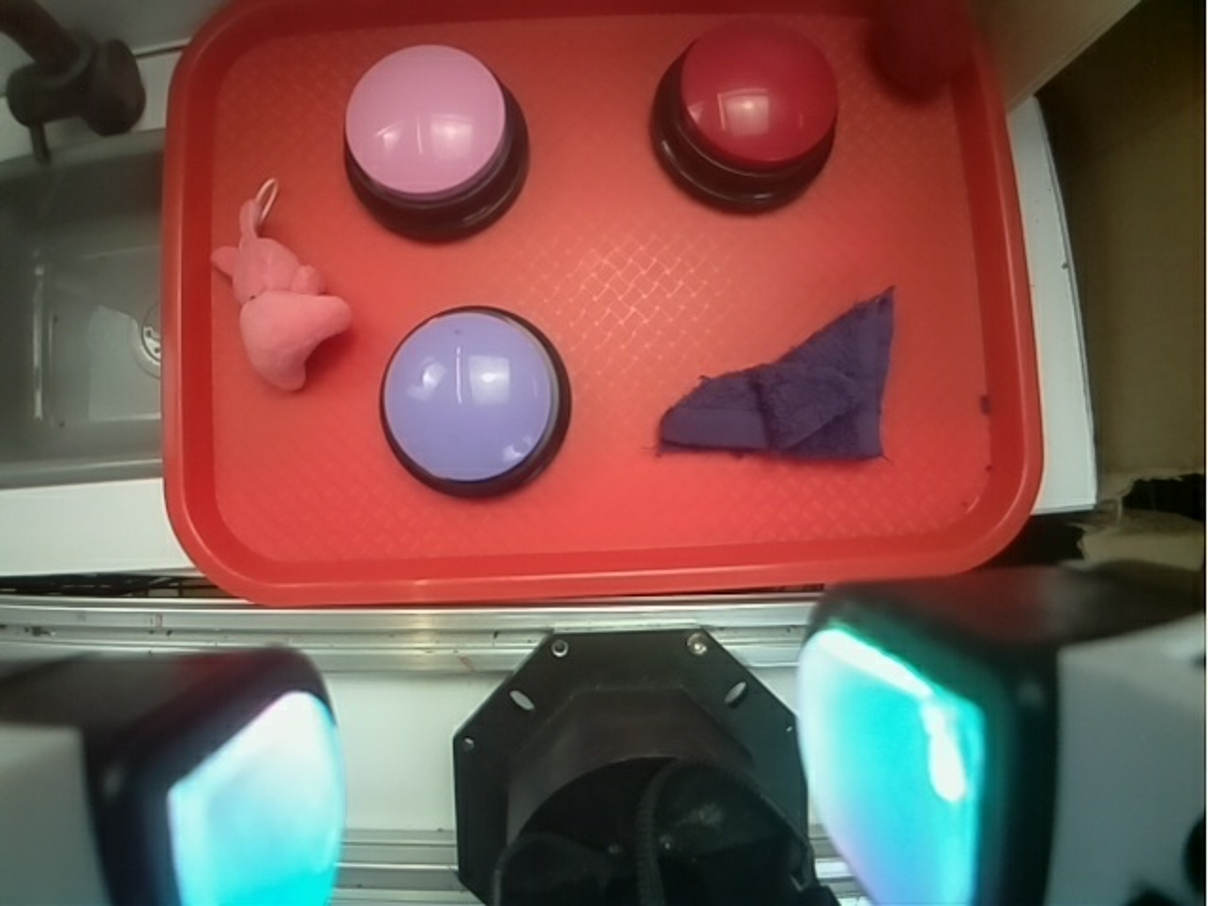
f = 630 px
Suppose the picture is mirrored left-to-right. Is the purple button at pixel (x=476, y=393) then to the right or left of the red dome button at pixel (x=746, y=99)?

right

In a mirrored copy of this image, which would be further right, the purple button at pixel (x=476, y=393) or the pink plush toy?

the pink plush toy

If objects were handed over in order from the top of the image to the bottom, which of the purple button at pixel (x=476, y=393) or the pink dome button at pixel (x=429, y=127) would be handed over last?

the purple button

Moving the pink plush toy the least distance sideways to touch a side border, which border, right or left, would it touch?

left

